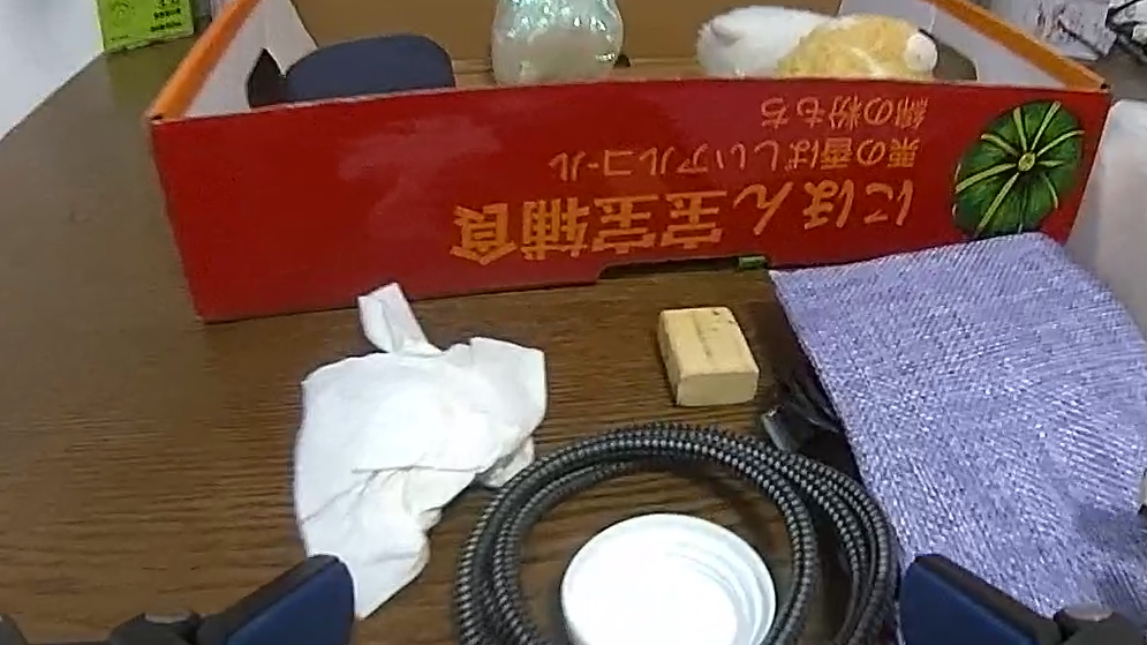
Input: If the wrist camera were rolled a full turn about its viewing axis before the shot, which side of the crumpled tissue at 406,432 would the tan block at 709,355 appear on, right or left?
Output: right
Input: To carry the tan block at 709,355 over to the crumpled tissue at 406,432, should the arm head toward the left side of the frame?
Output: yes
